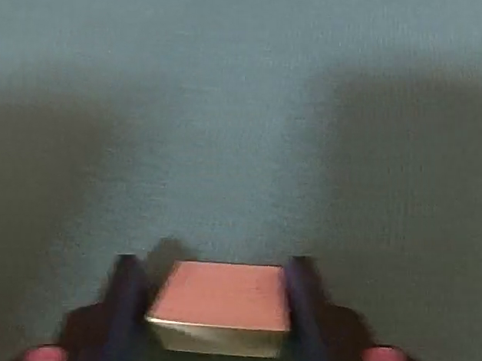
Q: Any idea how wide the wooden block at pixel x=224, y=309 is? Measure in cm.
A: approx. 3.1 cm
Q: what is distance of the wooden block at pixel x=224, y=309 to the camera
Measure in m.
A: approx. 0.104 m
